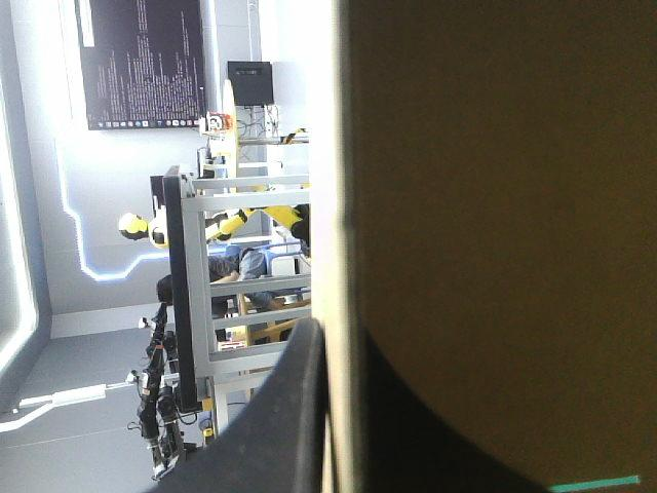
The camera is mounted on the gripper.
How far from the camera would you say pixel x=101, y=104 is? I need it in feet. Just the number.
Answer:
18.8
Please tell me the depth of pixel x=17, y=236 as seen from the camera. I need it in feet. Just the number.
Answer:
17.4
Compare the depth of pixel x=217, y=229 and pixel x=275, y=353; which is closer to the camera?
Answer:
pixel x=275, y=353
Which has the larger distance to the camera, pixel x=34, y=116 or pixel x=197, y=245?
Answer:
pixel x=34, y=116
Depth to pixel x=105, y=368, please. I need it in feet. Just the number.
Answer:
17.0
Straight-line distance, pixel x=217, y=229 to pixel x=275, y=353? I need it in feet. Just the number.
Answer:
5.5
